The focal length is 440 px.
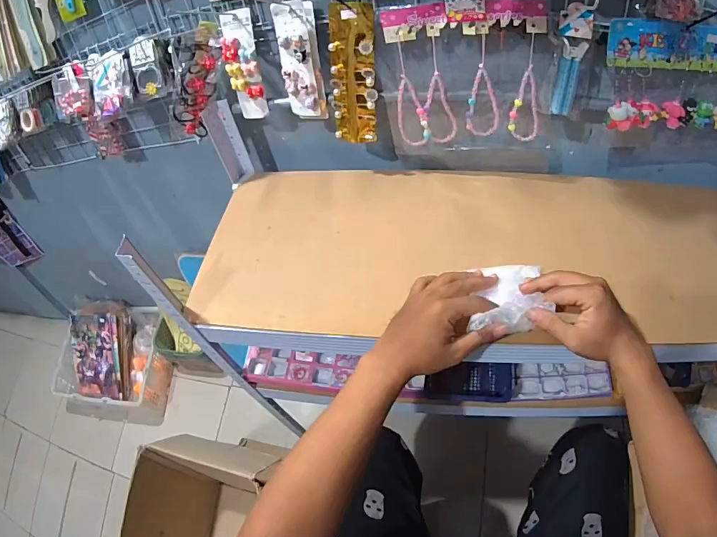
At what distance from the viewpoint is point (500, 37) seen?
19.70 inches

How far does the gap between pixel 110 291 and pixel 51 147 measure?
63.7 centimetres

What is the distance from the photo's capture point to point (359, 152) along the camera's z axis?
2.345ft

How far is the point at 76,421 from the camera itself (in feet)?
4.351

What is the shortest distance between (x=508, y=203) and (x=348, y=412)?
0.380 metres

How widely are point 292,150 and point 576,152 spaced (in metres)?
0.483

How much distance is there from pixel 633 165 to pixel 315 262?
53.6 cm

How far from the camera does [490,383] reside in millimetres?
652

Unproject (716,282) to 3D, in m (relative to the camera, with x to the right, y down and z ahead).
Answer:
(0.483, 0.019, 0.454)

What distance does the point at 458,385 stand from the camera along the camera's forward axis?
26.45 inches

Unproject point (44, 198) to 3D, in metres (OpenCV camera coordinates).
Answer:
(-0.915, -0.196, 1.019)

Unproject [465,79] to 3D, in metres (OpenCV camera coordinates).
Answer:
(0.146, -0.272, 0.576)

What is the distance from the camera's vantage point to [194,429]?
1250mm

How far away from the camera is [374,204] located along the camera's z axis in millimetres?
654

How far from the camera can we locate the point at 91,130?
73.5 cm

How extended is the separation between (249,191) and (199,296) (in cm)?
20.0

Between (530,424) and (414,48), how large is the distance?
0.936m

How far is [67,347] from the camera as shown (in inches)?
53.99
